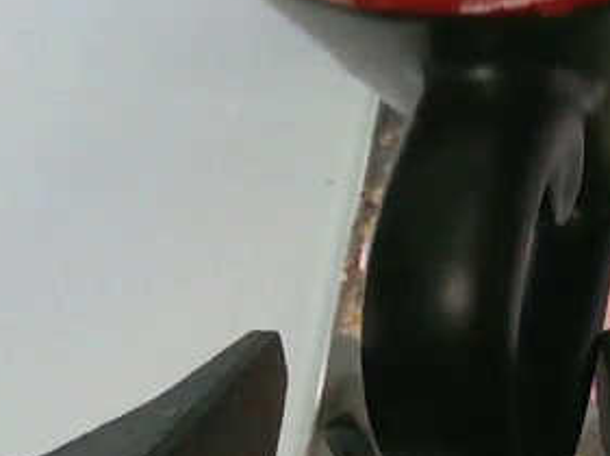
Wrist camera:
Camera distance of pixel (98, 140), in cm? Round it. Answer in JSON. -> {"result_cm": 34}
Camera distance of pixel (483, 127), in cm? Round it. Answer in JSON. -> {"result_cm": 8}
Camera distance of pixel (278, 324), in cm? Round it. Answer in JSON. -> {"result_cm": 38}
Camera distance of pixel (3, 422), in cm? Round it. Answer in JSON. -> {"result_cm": 35}
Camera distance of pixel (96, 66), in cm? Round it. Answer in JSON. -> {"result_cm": 34}
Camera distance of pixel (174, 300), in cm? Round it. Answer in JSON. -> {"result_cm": 36}
